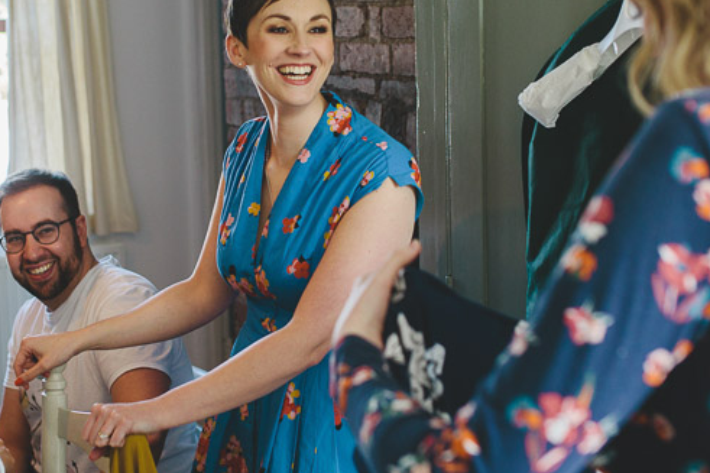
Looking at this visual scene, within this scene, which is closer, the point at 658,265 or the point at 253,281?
the point at 658,265

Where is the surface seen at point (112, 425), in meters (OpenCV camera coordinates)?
(-0.35, 0.27, 1.55)

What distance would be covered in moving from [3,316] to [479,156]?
3477mm

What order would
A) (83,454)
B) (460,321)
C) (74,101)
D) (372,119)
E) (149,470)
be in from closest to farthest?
(460,321)
(149,470)
(83,454)
(372,119)
(74,101)

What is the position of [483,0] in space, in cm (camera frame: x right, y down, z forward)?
(22, -40, 184)

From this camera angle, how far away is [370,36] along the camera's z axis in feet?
9.58

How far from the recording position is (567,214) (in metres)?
1.56

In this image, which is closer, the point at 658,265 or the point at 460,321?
the point at 658,265

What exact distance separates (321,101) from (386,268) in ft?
3.20

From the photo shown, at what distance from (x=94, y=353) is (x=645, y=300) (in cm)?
176

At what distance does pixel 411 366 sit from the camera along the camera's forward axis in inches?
44.4

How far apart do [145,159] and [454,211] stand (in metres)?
3.47

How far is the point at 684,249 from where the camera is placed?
779 millimetres

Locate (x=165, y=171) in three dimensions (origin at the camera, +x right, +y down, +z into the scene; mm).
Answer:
(-926, -317, 5289)

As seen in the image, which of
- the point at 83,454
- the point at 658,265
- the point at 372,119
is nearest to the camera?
the point at 658,265

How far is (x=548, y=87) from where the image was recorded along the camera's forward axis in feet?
5.10

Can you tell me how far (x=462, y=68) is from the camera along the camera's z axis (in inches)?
75.0

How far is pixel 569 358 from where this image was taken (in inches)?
31.4

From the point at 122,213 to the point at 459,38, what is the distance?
11.3ft

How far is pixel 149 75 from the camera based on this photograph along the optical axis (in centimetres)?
517

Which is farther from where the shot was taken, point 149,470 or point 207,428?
point 207,428

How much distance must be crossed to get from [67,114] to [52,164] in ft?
0.77

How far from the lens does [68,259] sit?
8.29ft
